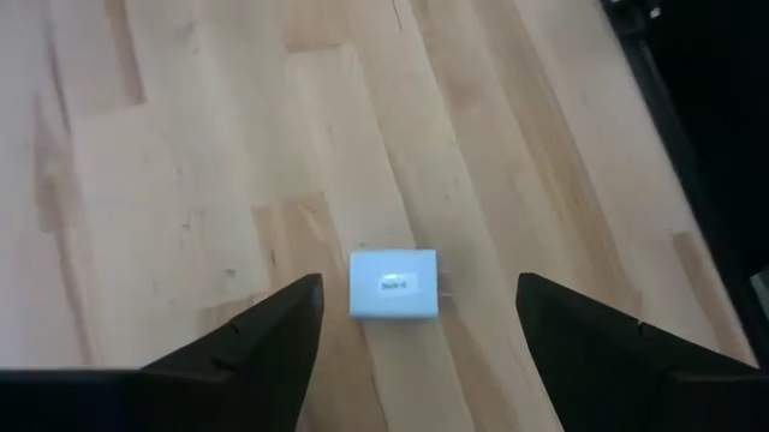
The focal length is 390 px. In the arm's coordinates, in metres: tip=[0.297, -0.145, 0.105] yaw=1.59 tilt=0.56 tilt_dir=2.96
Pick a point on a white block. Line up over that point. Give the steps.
White block: at (393, 274)
Where the gripper would land: (386, 291)
Gap right in the image ~ 0.004 m
Gap up in the image ~ 0.009 m
Image right, in the arm's axes = (cos(yaw), sin(yaw)) = (cos(1.59), sin(1.59)) = (-0.019, 1.000)
Image up, in the arm's axes = (-sin(yaw), cos(yaw)) = (-1.000, -0.019)
Move = gap right * image right + gap up * image up = 0.004 * (-0.019, 1.000) + 0.009 * (-1.000, -0.019) = (-0.009, 0.004) m
Target = tip + move = (0.297, -0.145) + (-0.009, 0.004) = (0.288, -0.141) m
Distance to move = sqrt((-0.009)**2 + 0.004**2) = 0.010 m
Lined up already (within 0.02 m)? 0.010 < 0.02, so yes
